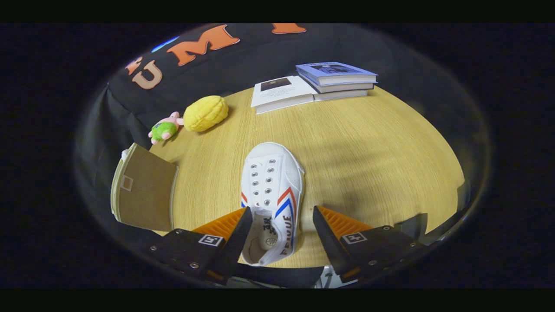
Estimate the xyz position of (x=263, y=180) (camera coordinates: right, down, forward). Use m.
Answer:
(-0.024, 0.027, 0.181)

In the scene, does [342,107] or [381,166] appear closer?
[381,166]

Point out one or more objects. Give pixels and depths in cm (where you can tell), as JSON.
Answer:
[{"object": "wooden table", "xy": [368, 147], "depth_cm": 22.5}, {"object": "yellow plush toy", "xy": [205, 114], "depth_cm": 33.2}, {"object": "white canvas shoe", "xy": [271, 190], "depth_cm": 17.1}, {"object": "white book", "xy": [282, 93], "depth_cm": 34.4}, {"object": "brown cardboard storage box", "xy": [143, 190]}]

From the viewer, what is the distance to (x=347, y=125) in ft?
0.865

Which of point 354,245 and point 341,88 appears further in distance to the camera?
point 341,88

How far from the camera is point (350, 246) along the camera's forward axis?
62 millimetres

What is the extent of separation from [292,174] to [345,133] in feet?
0.508

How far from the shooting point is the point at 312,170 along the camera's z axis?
0.760ft

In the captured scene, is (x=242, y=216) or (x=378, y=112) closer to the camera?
(x=242, y=216)

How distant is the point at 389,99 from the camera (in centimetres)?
27.8

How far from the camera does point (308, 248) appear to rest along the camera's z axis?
0.514 feet

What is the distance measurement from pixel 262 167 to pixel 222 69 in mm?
655

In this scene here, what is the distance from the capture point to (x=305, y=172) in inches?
9.14

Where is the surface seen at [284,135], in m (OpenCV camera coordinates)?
(0.006, -0.062, 0.293)

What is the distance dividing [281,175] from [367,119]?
241 mm

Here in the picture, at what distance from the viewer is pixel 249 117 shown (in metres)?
0.369

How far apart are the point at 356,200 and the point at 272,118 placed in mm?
279

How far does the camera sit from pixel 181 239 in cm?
6.2
